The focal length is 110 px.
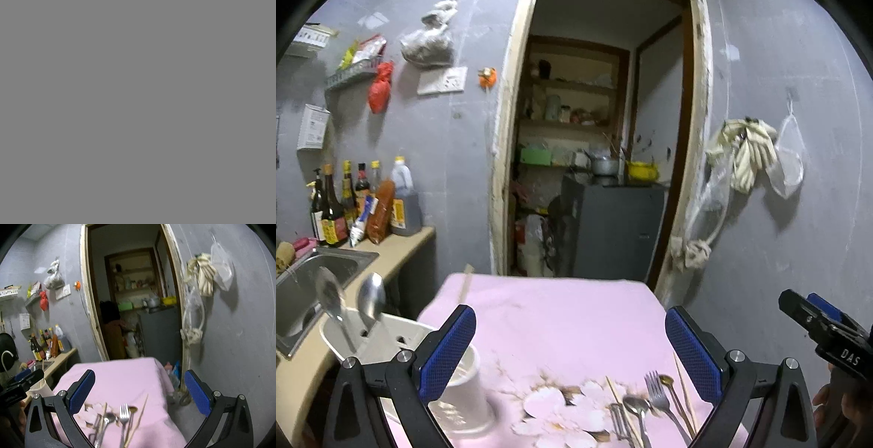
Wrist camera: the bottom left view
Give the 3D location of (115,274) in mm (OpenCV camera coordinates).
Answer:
(-447, -1249, 1709)

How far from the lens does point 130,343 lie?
175.0cm

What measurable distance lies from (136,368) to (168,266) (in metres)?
1.415

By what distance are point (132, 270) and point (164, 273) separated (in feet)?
2.094

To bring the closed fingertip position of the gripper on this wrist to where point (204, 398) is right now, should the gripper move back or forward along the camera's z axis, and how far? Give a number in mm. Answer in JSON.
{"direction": "back", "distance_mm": 67}

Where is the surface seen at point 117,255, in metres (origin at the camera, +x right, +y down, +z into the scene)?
(-0.406, -1.626, 1.516)

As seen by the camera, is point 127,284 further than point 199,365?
Yes

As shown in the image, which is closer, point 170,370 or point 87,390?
point 87,390

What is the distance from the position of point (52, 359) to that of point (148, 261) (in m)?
2.153

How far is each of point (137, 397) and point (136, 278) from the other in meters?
2.022

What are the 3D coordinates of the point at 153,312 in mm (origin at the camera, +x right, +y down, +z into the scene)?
(156, -293, 1087)

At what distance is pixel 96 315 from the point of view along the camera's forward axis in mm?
779

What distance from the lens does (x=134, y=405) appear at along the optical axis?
270 millimetres

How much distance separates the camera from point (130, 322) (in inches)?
78.81

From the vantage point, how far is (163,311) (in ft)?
3.558

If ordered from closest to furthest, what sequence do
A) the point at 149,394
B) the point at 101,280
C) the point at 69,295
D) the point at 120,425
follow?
the point at 120,425, the point at 149,394, the point at 69,295, the point at 101,280

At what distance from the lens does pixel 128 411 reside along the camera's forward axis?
0.251 metres

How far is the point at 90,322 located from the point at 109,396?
61.5cm

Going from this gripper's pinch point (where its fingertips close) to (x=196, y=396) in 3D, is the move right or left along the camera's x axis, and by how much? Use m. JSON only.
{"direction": "right", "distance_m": 0.051}

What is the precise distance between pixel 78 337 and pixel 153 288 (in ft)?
5.376

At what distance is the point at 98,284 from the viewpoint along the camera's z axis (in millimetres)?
1715

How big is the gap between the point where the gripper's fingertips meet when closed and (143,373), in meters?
0.296

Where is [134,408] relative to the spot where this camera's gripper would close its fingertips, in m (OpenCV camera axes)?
(-0.014, 0.160, 0.131)

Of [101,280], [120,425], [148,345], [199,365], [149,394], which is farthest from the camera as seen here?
[101,280]

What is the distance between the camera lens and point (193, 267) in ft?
1.534

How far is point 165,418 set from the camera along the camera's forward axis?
211 mm
